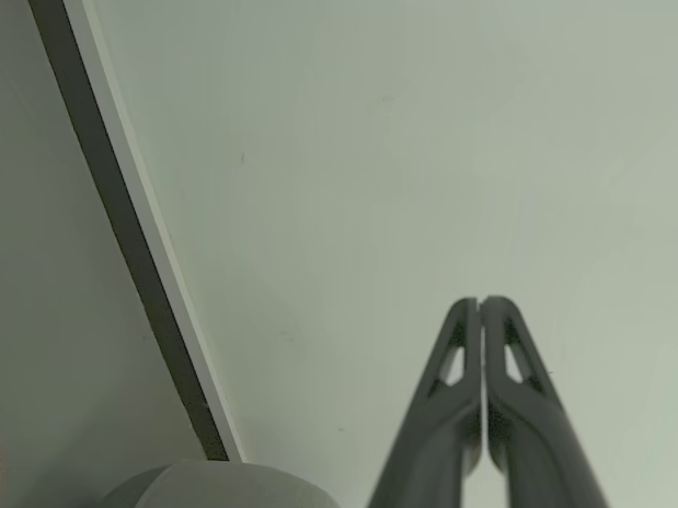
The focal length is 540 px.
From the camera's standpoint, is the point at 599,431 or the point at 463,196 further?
the point at 599,431

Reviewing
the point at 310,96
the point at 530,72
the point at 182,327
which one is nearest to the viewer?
the point at 530,72

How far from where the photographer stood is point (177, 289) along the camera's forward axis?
818mm

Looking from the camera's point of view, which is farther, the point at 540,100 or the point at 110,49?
the point at 110,49

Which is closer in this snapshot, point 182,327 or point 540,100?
point 540,100

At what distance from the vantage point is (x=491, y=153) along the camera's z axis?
0.614 metres

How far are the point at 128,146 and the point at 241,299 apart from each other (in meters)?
0.244

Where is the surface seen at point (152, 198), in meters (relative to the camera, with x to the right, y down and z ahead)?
(-0.230, -0.070, 0.758)

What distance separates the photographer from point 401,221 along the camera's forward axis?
688 millimetres

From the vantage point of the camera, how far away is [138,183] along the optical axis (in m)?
0.742

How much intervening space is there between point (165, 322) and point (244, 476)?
0.270 m

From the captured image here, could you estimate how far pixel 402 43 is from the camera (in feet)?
1.901

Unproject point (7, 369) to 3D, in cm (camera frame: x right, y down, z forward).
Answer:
(-34.1, 12.3, 64.3)

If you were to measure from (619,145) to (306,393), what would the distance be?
1.974ft

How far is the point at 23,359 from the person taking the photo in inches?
26.11

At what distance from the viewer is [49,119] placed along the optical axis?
694 millimetres

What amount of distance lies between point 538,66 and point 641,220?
235mm

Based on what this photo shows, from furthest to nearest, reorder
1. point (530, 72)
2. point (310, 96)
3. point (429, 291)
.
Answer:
point (429, 291) > point (310, 96) > point (530, 72)

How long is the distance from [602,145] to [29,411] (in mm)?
711

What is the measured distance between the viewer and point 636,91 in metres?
0.538

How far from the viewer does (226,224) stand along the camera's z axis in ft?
2.476

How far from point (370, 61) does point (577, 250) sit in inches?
13.47

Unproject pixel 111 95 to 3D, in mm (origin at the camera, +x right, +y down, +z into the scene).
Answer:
(-252, -180, 686)
